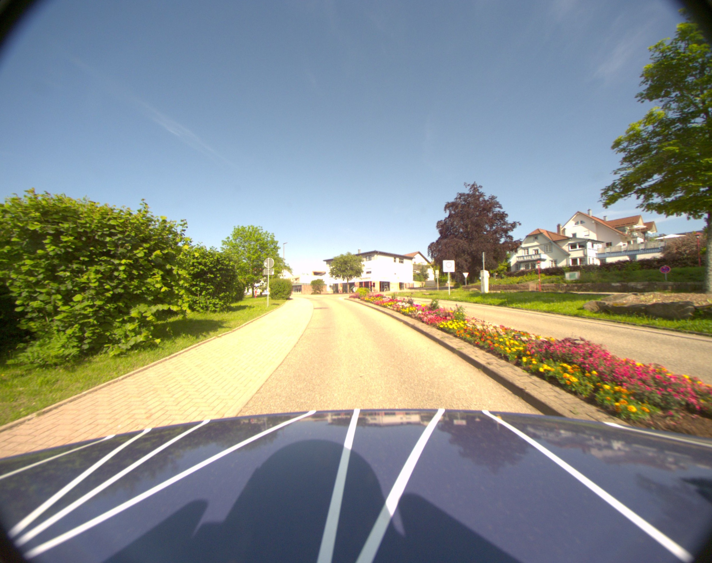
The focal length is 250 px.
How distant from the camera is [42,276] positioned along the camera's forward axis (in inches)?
165

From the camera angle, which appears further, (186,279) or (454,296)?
(454,296)

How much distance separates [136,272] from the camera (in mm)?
4950

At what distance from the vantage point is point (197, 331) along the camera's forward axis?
8164 millimetres

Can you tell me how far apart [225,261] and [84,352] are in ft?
21.2

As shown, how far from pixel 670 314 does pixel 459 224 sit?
116 ft

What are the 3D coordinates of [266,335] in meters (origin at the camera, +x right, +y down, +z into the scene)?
(-2.97, 1.68, 8.16)

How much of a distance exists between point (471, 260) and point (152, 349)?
4098cm

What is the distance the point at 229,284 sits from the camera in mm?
11730

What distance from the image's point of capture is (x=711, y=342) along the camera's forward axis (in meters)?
5.86

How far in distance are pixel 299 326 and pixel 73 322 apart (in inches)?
249

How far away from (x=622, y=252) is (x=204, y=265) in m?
55.2

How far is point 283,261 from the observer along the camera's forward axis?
2900 cm

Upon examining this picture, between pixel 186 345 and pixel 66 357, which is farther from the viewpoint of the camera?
pixel 186 345

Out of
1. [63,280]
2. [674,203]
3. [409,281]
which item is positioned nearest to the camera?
[63,280]

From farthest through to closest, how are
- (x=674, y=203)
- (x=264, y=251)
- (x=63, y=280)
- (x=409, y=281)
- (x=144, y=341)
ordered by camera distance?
(x=409, y=281) → (x=264, y=251) → (x=674, y=203) → (x=144, y=341) → (x=63, y=280)

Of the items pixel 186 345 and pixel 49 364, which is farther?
pixel 186 345

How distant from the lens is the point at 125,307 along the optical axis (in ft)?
16.6

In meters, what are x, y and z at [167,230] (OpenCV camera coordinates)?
(-4.15, -1.17, 5.46)

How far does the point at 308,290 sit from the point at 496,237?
53310mm

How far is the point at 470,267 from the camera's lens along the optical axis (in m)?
40.5

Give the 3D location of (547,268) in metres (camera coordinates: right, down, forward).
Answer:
(31.14, -2.54, 41.07)

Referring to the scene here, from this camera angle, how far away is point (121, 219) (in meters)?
4.73
